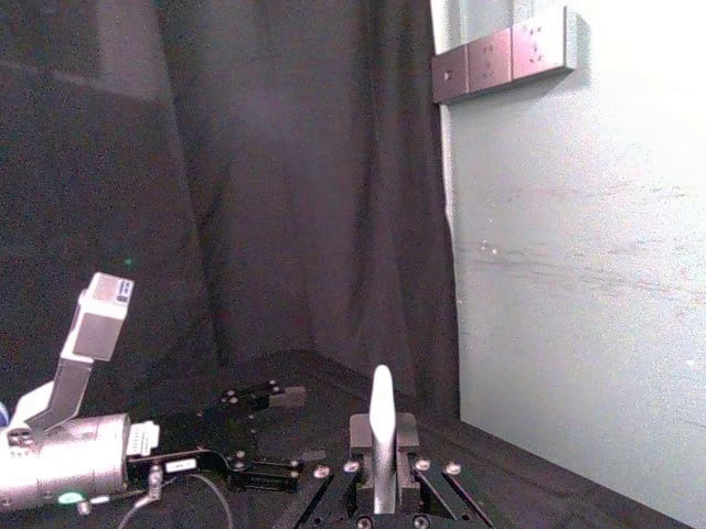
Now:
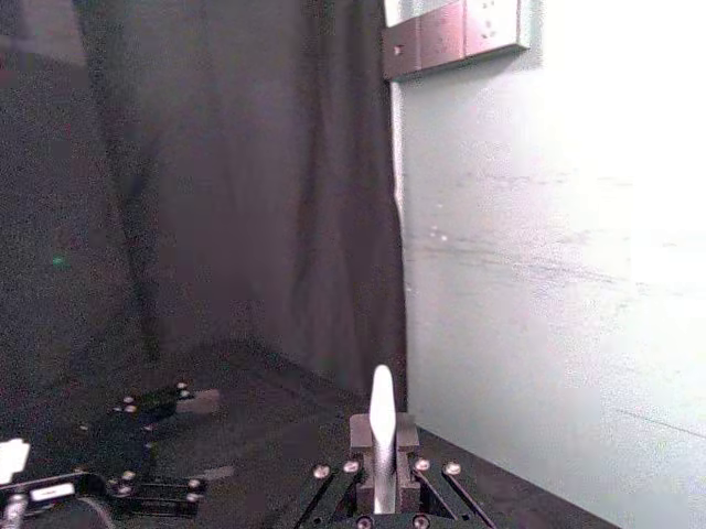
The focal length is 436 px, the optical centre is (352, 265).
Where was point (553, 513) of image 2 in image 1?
[618, 505]
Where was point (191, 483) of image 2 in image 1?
[292, 463]
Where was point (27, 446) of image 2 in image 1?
[157, 427]
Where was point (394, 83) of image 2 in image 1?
[443, 106]
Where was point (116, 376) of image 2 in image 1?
[193, 380]
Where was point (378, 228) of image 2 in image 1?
[430, 242]
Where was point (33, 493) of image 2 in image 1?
[166, 465]
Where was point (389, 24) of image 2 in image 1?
[438, 52]
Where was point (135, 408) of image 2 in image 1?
[237, 400]
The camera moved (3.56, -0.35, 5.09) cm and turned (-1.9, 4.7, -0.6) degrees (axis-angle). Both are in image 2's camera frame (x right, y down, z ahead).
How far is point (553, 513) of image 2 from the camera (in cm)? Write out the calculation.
Match in image 1: (618, 505)
Lens distortion: small
With the camera's turn undone = (618, 505) rotated by (1.9, -4.7, 0.6) degrees = (565, 479)
Shift in y = 479 − 513 = -34 px
Pixels from centre = 479 − 265 = 214 px
Depth = (focal length × move down − pixels from centre × move ahead) ÷ shift = (436 × (-0.35) − 214 × 5.09) ÷ (-34) = (-152.6 − 1089.26) ÷ (-34) = -1241.86 ÷ (-34) = 36.5 cm
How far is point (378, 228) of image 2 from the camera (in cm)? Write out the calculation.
Match in image 1: (430, 242)
Lens distortion: small
With the camera's turn undone = (430, 242) rotated by (1.9, -4.7, 0.6) degrees = (394, 228)
Shift in x = 394 − 378 = 16 px
Pixels from centre = 394 − 352 = 42 px
Depth = (focal length × move right − pixels from centre × move ahead) ÷ shift = (436 × 3.56 − 42 × 5.09) ÷ 16 = (1552.16 − 213.78) ÷ 16 = 1338.38 ÷ 16 = 83.6 cm
